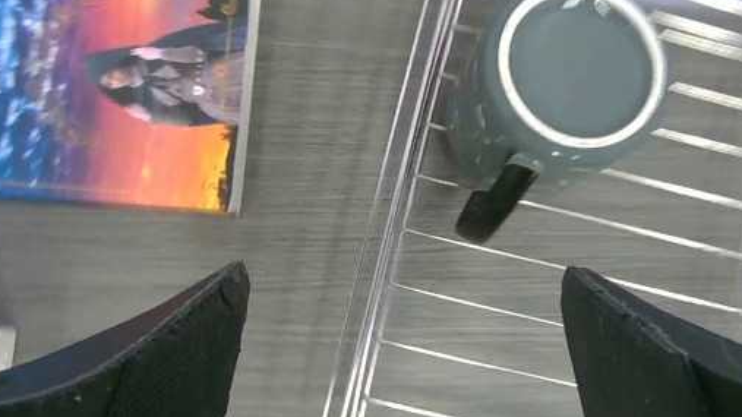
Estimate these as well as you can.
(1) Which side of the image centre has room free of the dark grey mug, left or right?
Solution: left
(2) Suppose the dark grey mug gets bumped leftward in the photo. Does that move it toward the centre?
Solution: yes
